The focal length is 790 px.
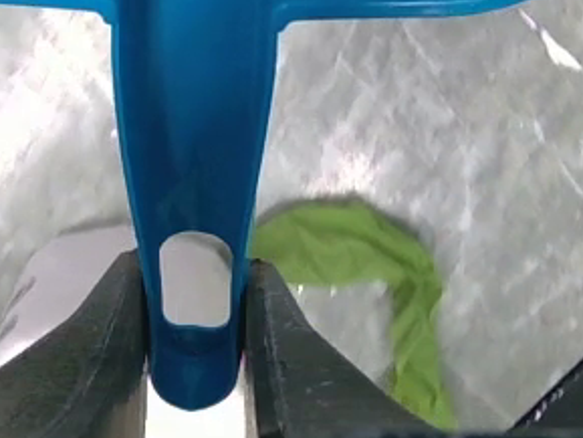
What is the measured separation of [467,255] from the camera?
14.92 inches

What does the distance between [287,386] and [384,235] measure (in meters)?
0.274

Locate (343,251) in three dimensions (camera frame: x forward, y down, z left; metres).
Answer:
(0.356, 0.014, -0.023)

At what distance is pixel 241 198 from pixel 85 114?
0.245m

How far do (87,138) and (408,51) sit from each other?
14.8 centimetres

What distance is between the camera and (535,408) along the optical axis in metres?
0.405

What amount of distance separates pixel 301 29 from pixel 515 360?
19.2 centimetres

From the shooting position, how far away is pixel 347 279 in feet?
1.167

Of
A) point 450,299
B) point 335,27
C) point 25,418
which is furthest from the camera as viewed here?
point 450,299

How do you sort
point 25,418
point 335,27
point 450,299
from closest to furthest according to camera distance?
point 25,418 → point 335,27 → point 450,299

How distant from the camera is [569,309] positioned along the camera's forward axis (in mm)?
390

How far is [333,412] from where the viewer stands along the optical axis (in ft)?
0.262

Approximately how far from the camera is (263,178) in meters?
0.361

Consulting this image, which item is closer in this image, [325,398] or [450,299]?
[325,398]

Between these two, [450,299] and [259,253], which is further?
[450,299]

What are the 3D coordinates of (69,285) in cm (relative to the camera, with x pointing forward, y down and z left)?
(30.0, 2.5, 8.5)

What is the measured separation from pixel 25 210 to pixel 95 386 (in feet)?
0.956

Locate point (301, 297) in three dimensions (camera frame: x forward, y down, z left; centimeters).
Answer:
(37.9, 3.7, -0.4)

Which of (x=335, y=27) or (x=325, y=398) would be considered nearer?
(x=325, y=398)

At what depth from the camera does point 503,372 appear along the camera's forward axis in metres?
0.398

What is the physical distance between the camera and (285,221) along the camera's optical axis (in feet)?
1.171

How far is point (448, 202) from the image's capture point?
37.1 centimetres

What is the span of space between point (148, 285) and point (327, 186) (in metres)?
0.249
